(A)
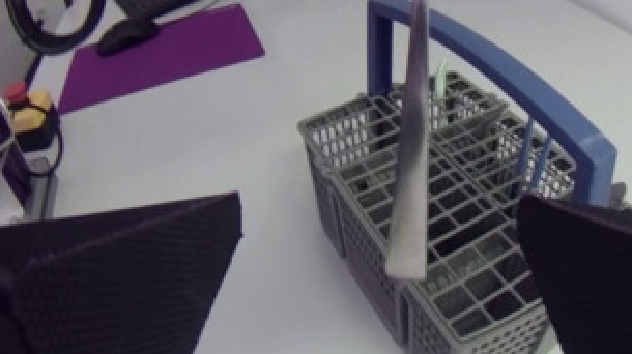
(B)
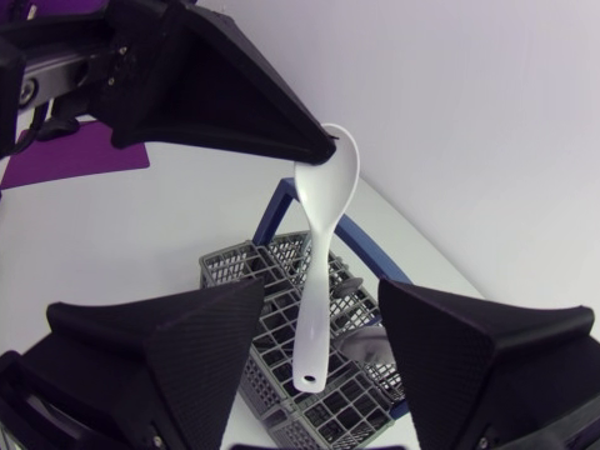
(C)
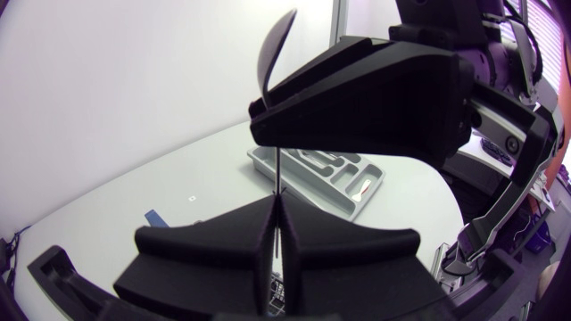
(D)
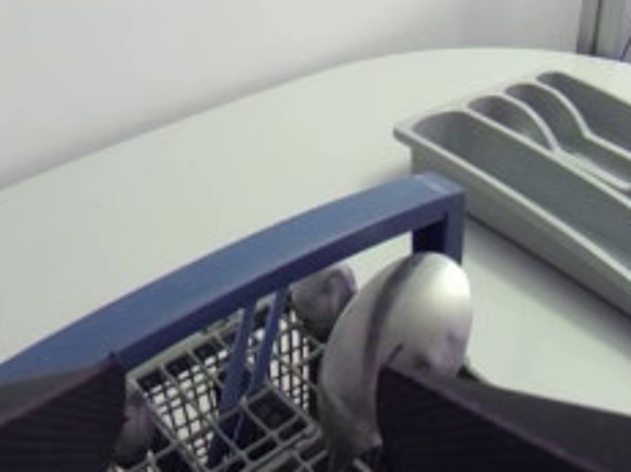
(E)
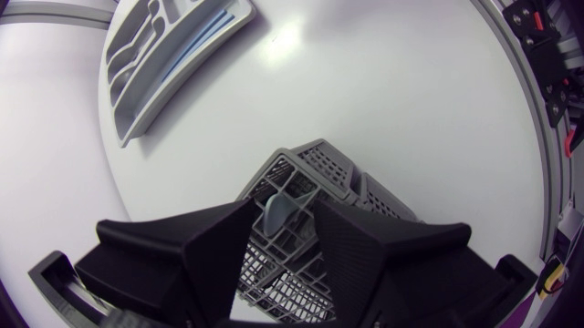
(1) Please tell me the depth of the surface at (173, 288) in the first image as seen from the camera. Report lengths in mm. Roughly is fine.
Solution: 81 millimetres
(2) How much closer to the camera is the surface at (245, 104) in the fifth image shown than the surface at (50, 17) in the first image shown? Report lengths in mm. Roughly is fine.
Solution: 2220 millimetres
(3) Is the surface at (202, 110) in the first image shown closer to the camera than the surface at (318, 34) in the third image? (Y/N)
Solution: Y
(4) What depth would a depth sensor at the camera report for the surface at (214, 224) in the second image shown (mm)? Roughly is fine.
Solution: 467 millimetres
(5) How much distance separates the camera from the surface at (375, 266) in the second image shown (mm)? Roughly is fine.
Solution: 185 millimetres
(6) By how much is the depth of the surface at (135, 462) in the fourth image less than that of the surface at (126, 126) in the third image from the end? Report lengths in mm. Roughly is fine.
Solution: 316 millimetres
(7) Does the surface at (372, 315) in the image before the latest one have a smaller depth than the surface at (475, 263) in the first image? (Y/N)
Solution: Y
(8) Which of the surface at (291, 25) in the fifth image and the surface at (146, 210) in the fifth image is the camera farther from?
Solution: the surface at (146, 210) in the fifth image
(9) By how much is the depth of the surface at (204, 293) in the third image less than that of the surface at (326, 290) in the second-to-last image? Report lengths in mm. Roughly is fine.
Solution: 239 millimetres
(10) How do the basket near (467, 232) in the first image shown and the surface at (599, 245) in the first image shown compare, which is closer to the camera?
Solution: the surface at (599, 245) in the first image shown
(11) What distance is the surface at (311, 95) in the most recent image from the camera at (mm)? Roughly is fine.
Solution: 232 millimetres
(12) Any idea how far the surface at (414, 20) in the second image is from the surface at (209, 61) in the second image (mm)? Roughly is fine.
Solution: 768 millimetres
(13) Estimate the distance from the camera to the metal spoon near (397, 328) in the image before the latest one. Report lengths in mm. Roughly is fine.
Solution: 171 millimetres
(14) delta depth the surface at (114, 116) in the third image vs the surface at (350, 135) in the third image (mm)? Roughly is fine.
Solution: 405 millimetres
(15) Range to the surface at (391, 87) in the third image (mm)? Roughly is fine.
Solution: 68 millimetres
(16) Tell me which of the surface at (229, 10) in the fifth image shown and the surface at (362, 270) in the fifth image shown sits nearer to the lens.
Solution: the surface at (362, 270) in the fifth image shown
